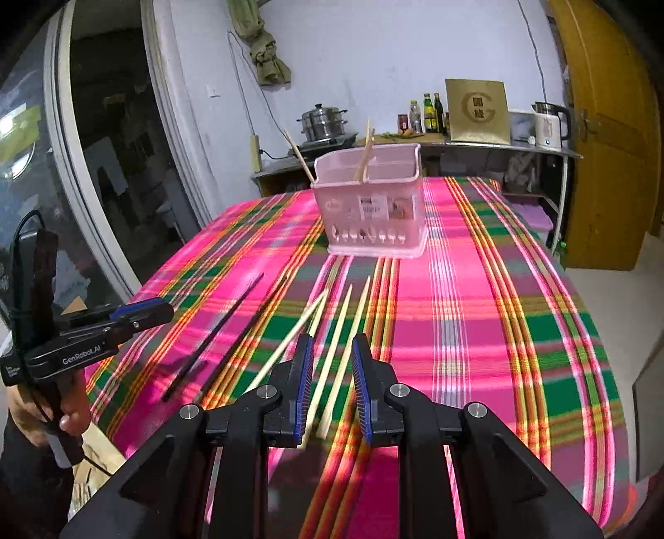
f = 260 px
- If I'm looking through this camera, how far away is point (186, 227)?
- 185.1 centimetres
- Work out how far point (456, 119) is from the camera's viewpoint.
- 89.3 centimetres
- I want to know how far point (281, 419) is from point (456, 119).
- 127.1 centimetres
